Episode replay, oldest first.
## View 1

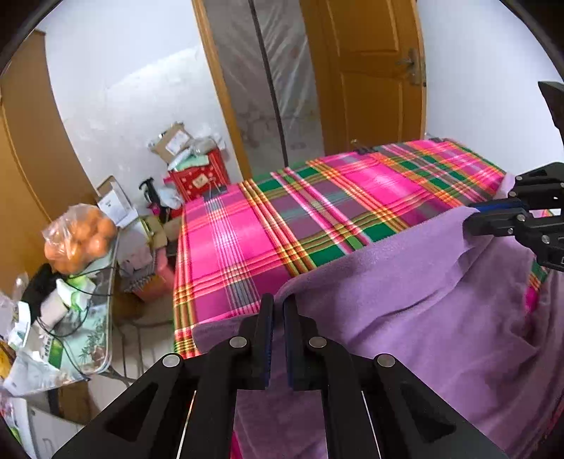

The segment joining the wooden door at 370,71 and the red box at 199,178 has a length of 1.144 m.
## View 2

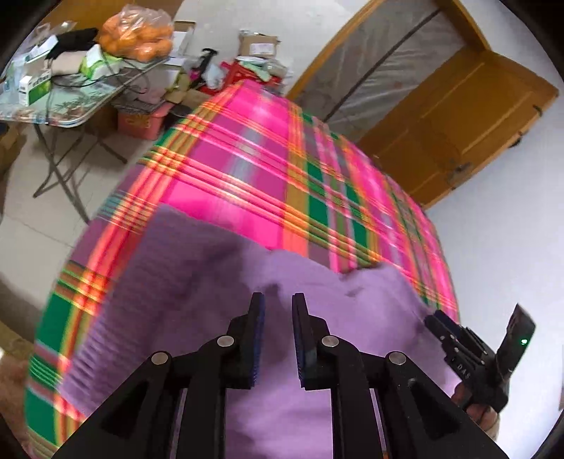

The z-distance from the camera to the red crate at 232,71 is 0.881 m.
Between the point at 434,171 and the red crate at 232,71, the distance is 1.257 m.
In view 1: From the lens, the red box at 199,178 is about 1.056 m away.
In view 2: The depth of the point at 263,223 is 0.205 m.
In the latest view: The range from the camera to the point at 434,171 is 0.967 m.
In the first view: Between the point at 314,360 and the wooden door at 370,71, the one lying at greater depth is the wooden door at 370,71.
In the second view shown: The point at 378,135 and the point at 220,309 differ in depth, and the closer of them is the point at 220,309.
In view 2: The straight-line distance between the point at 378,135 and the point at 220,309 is 1.917 m.
